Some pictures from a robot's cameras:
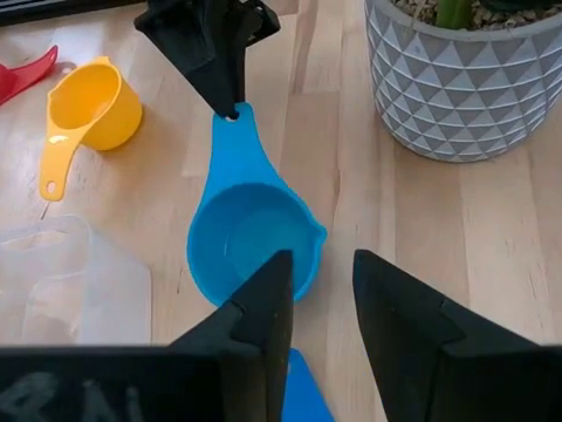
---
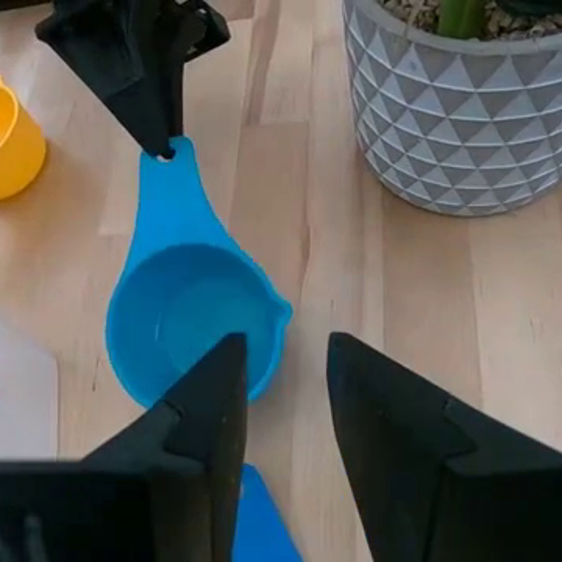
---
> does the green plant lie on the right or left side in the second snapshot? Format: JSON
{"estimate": "right"}
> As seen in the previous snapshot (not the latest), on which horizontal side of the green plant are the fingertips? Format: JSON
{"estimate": "left"}
